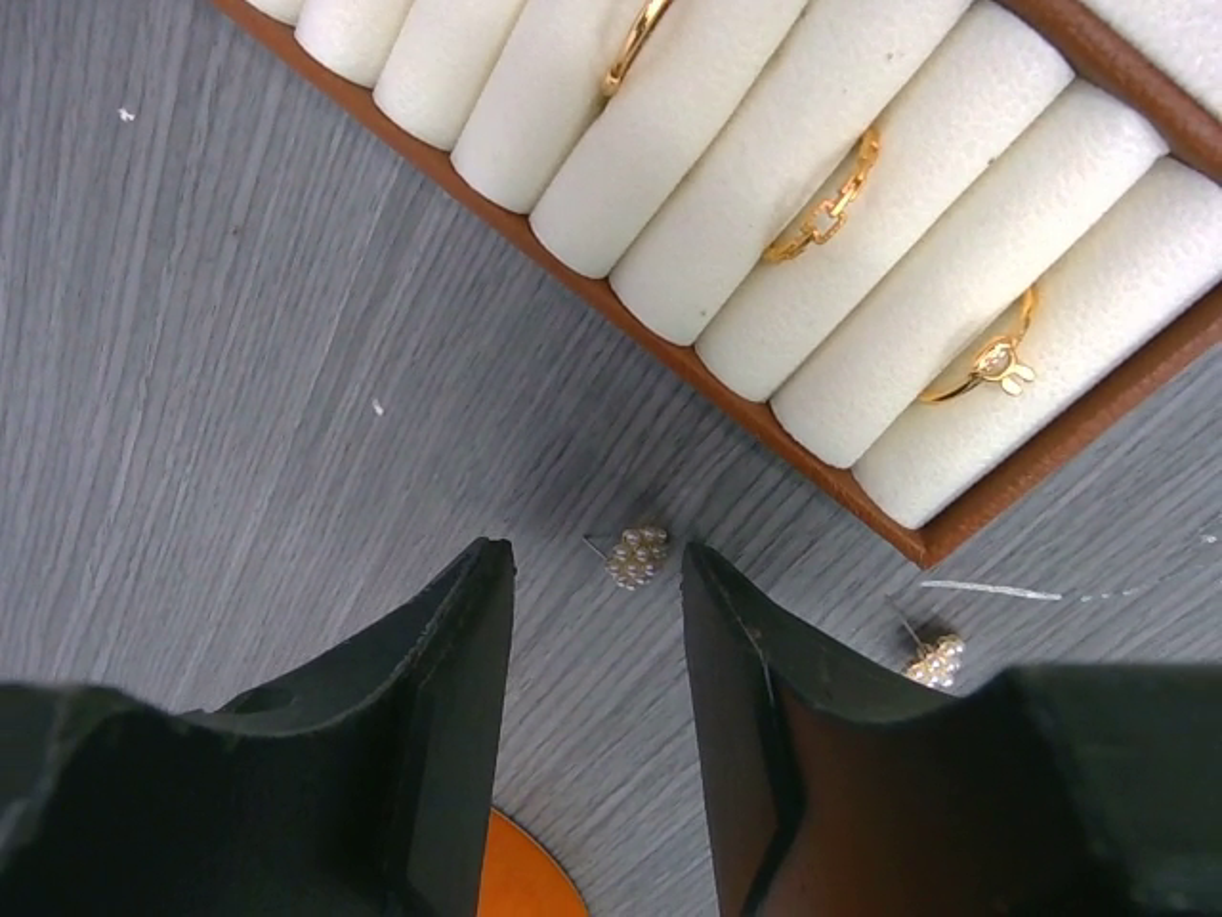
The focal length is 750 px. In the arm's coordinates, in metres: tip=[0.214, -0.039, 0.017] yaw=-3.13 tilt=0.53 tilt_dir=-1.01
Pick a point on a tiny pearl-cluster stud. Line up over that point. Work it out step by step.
Tiny pearl-cluster stud: at (634, 562)
Going straight down, the gripper lands at: (606, 536)
Gap right in the image ≈ 0.006 m
Gap up in the image ≈ -0.005 m
Image right, in the arm's axes = (cos(yaw), sin(yaw)) = (cos(-3.13), sin(-3.13)) = (-1.000, -0.012)
Image up, in the arm's axes = (-sin(yaw), cos(yaw)) = (0.012, -1.000)
Move = gap right × image right + gap up × image up = 0.006 × (-1.000, -0.012) + (-0.005) × (0.012, -1.000) = (-0.006, 0.005) m
New position = tip + move = (0.214, -0.039) + (-0.006, 0.005) = (0.208, -0.034) m
Distance to move = √((-0.006)² + 0.005²) = 0.008 m
Lined up before moving (within 0.02 m)? 0.008 < 0.02, so yes
